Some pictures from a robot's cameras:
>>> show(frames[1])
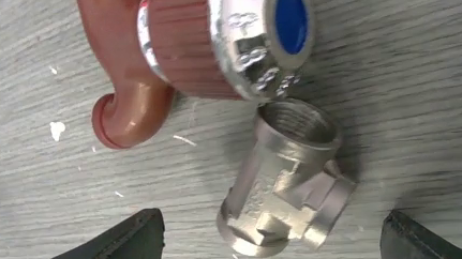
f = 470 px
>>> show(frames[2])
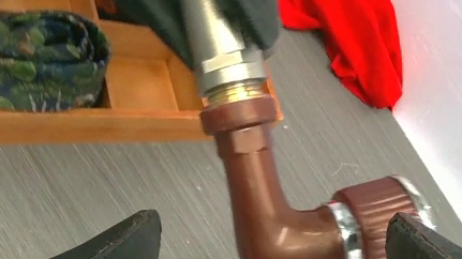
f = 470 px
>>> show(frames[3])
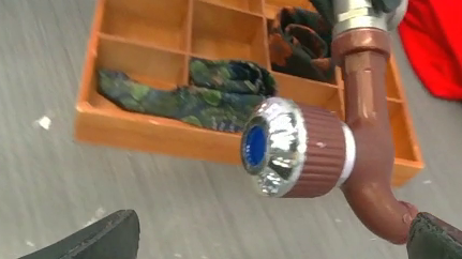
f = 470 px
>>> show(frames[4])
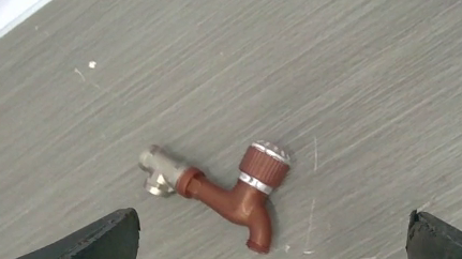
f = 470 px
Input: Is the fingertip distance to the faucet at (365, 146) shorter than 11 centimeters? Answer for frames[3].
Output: yes
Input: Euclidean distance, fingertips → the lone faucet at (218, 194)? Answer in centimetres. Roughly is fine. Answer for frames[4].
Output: 23 centimeters
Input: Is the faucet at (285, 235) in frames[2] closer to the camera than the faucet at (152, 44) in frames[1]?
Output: no
